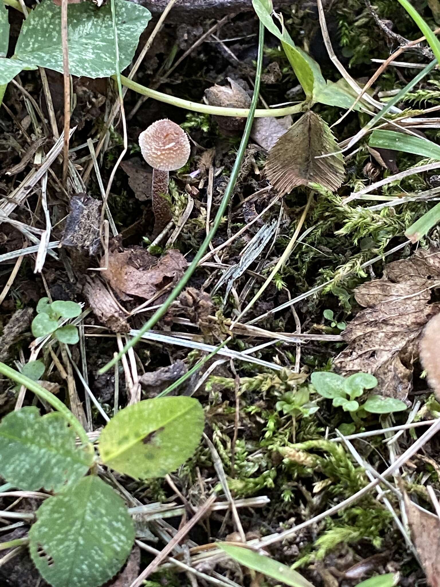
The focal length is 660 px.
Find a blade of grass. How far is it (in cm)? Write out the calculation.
Pixel: (216, 219)
Opposite edges: (104, 372), (263, 27)
Apparent size = sqrt((263 - 104)^2 + (372 - 27)^2) = 380 px
True size: about 7.3 cm
Depth = focal length * true size / apparent size = 660 * 7.3 / 380 = 12.7 cm
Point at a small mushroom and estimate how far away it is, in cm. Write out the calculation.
Pixel: (163, 161)
Opposite edges: (156, 235), (166, 119)
Apparent size = sqrt((166 - 156)^2 + (235 - 119)^2) = 116 px
True size: about 2.7 cm
Depth = focal length * true size / apparent size = 660 * 2.7 / 116 = 15.4 cm
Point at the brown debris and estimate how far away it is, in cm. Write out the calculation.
Pixel: (142, 272)
Opposite edges: (103, 276), (187, 266)
Apparent size = sqrt((187 - 103)^2 + (276 - 266)^2) = 85 px
True size: about 1.9 cm
Depth = focal length * true size / apparent size = 660 * 1.9 / 85 = 14.8 cm
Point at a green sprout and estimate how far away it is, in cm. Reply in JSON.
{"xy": [53, 319], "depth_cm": 14.0}
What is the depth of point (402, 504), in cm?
12.3
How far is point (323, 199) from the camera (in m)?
0.155
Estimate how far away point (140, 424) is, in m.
0.121
